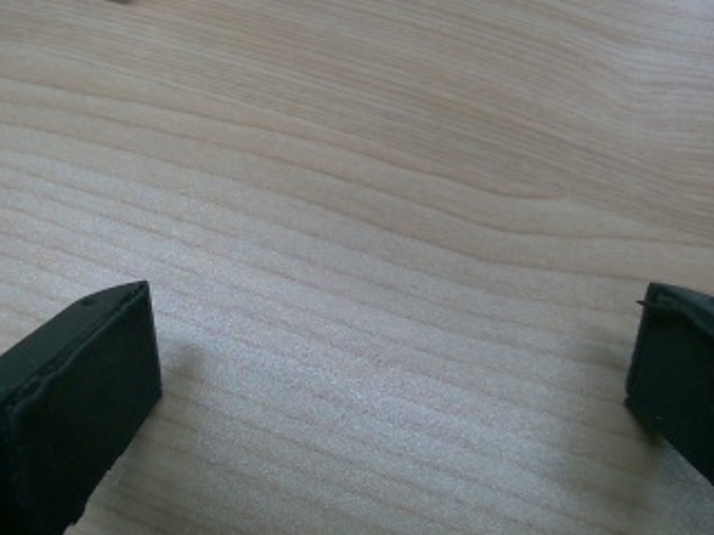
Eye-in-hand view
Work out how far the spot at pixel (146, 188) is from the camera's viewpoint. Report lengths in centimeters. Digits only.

11.9

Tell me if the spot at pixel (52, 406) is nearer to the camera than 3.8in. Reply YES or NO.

YES

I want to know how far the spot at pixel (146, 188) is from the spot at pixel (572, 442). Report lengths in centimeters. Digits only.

11.2

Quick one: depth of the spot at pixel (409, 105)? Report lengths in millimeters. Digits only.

131

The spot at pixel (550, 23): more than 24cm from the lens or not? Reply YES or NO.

NO

